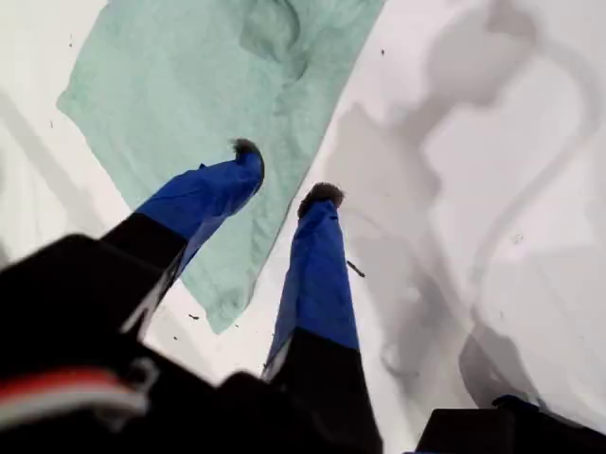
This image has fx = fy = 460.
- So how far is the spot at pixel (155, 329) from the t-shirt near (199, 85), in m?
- 0.212 metres
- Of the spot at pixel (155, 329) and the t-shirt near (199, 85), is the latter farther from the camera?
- no
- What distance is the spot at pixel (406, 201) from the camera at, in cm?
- 28.4 centimetres
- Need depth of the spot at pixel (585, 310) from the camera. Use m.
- 0.247 metres
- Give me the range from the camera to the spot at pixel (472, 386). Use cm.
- 28.1 centimetres
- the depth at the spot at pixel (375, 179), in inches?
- 11.5 inches
